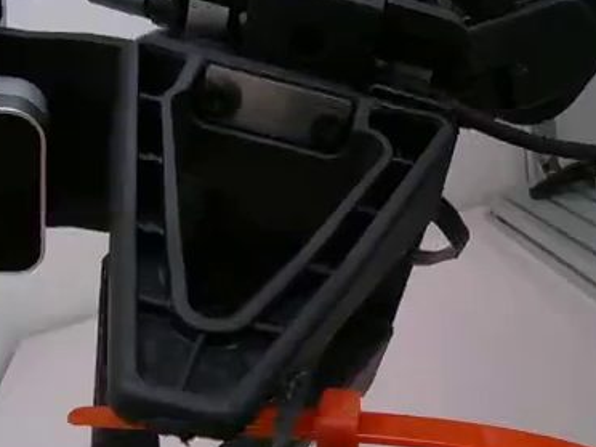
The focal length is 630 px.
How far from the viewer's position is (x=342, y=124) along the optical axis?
120 millimetres

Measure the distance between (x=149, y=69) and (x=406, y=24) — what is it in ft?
0.174

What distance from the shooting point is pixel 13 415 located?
70.2 centimetres

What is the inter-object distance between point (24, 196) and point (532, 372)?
50.6 cm

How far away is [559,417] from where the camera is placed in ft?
1.595

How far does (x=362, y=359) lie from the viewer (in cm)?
13.3

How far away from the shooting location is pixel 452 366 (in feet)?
1.924

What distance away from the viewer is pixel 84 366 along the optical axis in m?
0.771

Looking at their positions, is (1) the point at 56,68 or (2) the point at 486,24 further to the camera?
(2) the point at 486,24

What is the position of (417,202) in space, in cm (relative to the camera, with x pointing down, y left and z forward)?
(-0.4, -2.2, 11.2)

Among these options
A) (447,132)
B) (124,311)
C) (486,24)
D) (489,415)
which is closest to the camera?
(124,311)

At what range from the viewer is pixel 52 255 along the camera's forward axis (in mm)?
861

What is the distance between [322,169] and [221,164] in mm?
21

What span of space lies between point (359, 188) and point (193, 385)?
0.147ft

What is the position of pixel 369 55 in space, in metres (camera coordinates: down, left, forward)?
(-0.035, -0.015, 0.133)

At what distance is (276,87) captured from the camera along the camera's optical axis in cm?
12.2

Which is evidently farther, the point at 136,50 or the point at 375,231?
the point at 136,50

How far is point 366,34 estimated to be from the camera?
0.132 m

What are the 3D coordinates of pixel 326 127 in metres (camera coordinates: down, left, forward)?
(-0.018, -0.006, 0.120)

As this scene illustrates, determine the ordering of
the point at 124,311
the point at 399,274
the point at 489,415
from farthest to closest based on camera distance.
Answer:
the point at 489,415 > the point at 399,274 > the point at 124,311

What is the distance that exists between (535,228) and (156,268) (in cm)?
74.7

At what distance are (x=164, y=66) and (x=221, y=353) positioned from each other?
0.222 feet
